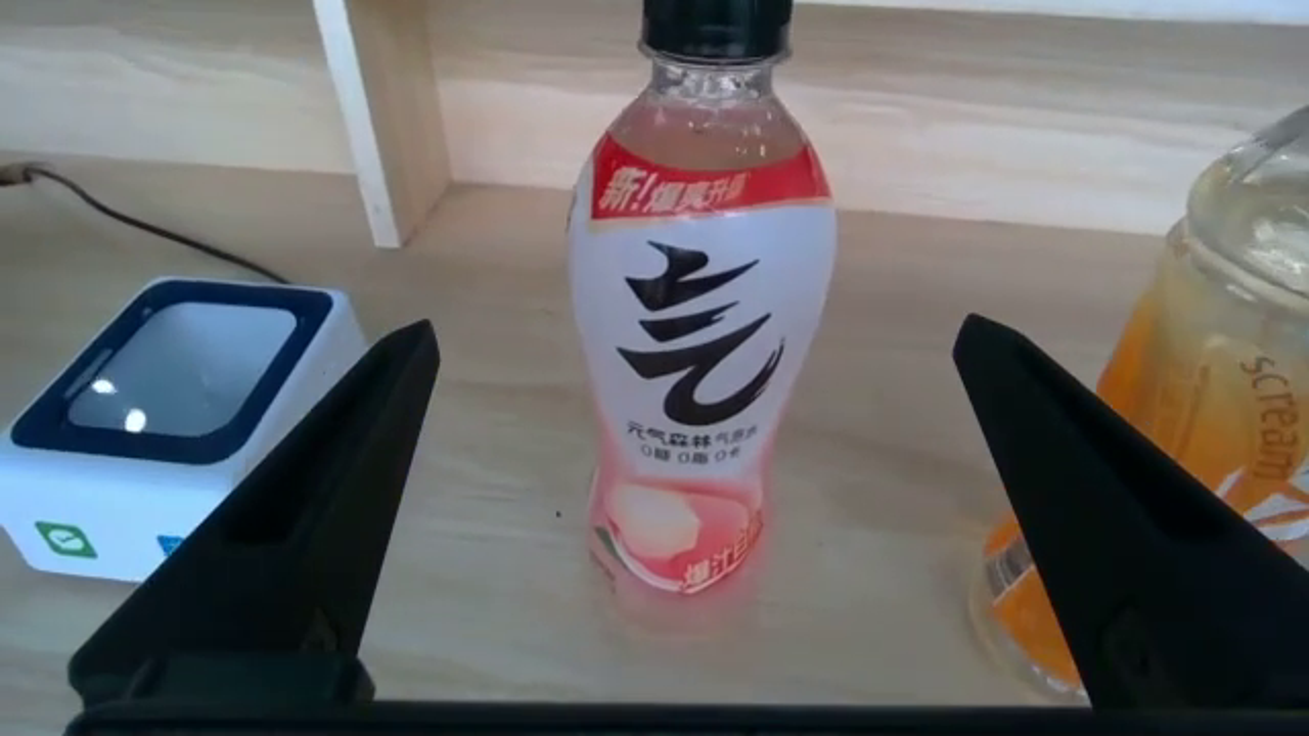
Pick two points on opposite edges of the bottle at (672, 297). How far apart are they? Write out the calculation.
True span ≈ 5.9 cm
Opposite edges: (573, 297), (825, 297)
Span in pixels = 825 - 573 = 252 px
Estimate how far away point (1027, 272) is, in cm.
42.7
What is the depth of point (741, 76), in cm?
13.4
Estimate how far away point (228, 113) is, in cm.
49.9
